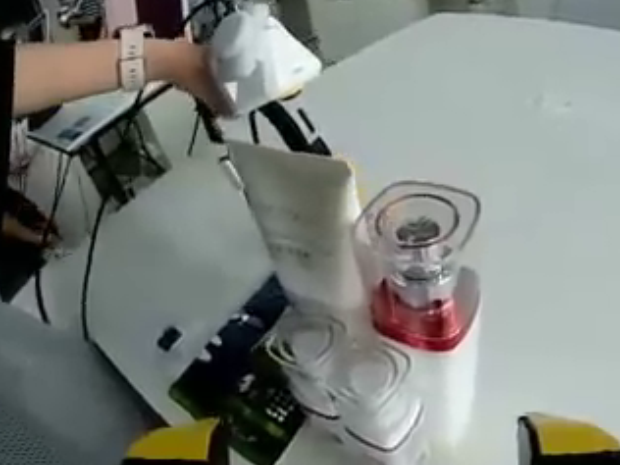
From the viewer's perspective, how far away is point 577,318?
24.7cm

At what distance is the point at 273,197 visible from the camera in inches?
6.11

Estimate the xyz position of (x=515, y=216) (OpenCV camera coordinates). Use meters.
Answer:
(0.186, -0.015, 0.345)

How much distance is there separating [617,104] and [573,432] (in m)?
0.577

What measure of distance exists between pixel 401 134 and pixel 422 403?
410 mm

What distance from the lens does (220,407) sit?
0.276 m

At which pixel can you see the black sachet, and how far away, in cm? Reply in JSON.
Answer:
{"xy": [238, 367], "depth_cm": 30.0}

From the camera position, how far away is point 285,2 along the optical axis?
11.237ft

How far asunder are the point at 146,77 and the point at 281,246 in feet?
0.767

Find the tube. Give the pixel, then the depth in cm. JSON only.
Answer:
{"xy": [303, 230], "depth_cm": 15.4}

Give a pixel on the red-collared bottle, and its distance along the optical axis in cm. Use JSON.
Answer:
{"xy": [422, 293], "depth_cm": 13.7}

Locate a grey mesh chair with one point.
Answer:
(6, 436)

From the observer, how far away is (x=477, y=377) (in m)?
0.241

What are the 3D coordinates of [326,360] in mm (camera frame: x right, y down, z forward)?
(6, 49, 153)

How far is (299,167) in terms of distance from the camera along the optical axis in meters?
0.138

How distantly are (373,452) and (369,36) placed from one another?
3019 millimetres

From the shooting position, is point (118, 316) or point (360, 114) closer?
point (118, 316)

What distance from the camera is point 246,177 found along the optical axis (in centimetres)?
16.2

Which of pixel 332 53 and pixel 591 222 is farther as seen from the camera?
pixel 332 53

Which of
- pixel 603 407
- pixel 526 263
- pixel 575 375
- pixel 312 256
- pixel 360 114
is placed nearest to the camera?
pixel 312 256

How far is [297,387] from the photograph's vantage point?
17.1cm
